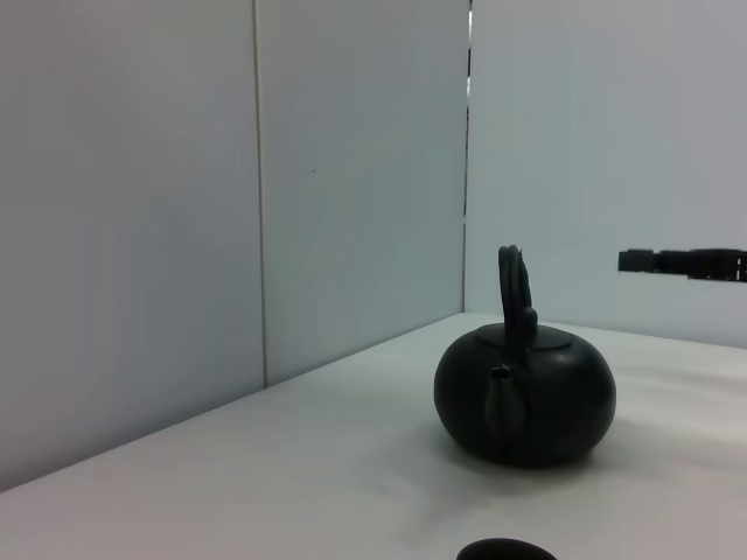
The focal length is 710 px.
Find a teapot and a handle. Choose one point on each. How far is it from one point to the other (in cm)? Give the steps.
Teapot: at (525, 398), depth: about 47.9 cm
Handle: at (514, 293), depth: about 49.0 cm
Difference in the image plane: about 7.1 cm
Depth difference = 49.0 - 47.9 = 1.1 cm
Distance = sqrt(difference in the image plane^2 + depth difference^2) = sqrt(7.1^2 + 1.1^2) = 7.2 cm
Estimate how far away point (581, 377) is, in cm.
48.3
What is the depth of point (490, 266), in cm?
99.0
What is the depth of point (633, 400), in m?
0.653
